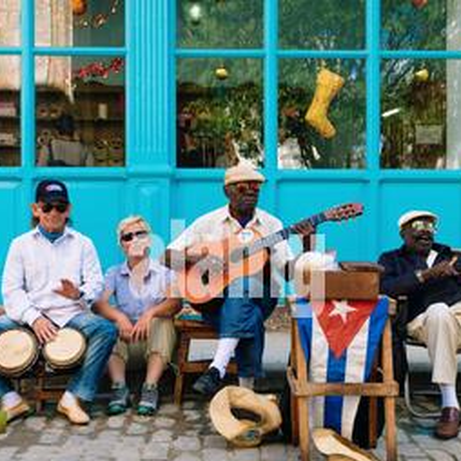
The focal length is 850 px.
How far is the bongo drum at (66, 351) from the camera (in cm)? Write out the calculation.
Opposite edges: (41, 348), (86, 348)
True size ~ 26.0 cm
Apparent size = 86 - 41 = 45 px
Depth = focal length * true size / apparent size = 850 * 26.0 / 45 = 491.1 cm
